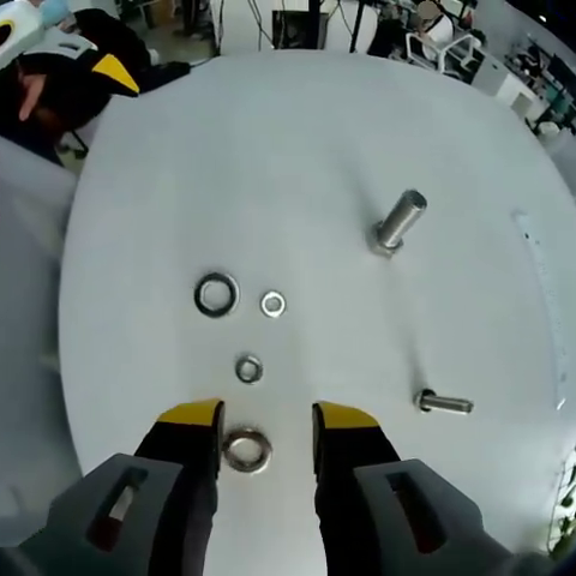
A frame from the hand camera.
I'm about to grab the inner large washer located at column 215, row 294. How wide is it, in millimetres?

34 millimetres.

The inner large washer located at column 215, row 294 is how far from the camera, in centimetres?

19.0 centimetres.

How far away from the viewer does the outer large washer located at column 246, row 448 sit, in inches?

6.2 inches.

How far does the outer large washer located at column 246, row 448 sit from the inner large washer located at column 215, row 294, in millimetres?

116 millimetres.

